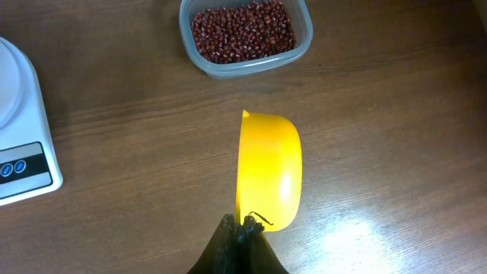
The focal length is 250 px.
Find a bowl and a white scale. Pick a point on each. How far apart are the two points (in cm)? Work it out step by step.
Bowl: at (236, 69), depth ≈ 29.4 cm
White scale: at (31, 177), depth ≈ 29.3 cm
Difference in the image plane ≈ 27.7 cm
Depth difference = 29.4 - 29.3 = 0.1 cm
Total distance = √(difference in the image plane² + depth difference²) = √(27.7² + 0.1²) = 27.7 cm
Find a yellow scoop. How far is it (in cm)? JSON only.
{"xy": [269, 178], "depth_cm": 9.4}
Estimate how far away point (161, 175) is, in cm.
33.1
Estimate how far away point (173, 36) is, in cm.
36.3
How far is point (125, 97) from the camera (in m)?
0.340
